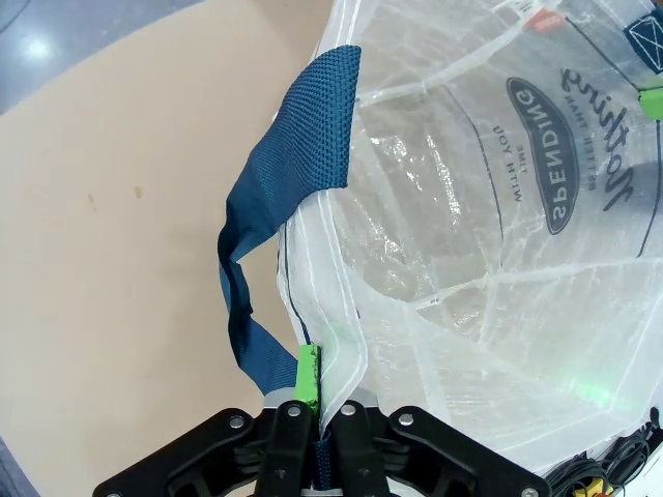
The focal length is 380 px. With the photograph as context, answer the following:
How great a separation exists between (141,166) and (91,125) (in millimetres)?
84

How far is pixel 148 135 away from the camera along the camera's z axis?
360 millimetres

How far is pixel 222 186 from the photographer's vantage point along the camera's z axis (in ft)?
1.225

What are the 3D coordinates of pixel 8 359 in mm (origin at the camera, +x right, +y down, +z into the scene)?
(-385, 127, 332)

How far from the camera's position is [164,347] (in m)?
0.367

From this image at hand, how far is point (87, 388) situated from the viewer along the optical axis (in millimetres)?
353

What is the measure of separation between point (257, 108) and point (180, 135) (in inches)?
3.41

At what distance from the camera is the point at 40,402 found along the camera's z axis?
1.120 ft

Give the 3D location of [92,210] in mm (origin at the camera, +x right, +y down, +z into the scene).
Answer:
(-249, -50, 352)

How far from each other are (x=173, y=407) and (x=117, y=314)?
11.9cm

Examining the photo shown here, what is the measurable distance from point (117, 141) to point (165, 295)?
0.580 feet

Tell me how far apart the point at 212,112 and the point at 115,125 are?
0.112 m

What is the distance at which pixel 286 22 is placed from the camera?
0.373 m

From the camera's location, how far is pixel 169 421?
36.9 cm

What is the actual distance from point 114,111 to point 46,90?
0.363 feet

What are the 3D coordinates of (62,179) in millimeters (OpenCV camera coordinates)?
(-291, -86, 344)

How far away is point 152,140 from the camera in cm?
36.1

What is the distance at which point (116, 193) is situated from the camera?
1.168 ft
